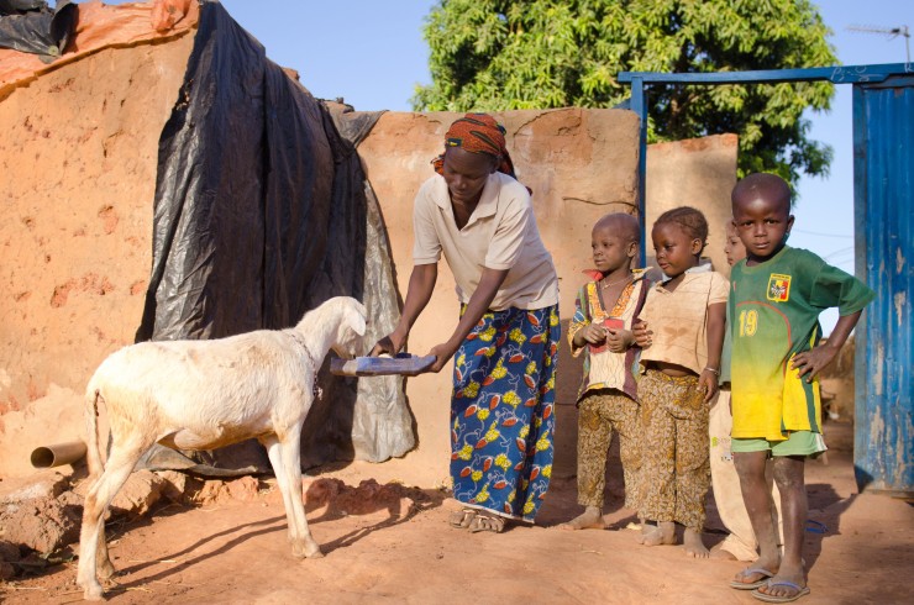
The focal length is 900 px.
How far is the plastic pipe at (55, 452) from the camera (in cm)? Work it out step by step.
Opposite edges: (30, 459), (86, 450)
Physical size ≈ 30.2 cm
Apparent size = √((86 − 30)² + (459 − 450)²) = 57 px
Distance from the camera = focal length × physical size ÷ apparent size = 900 × 30.2 ÷ 57 = 476.8 cm
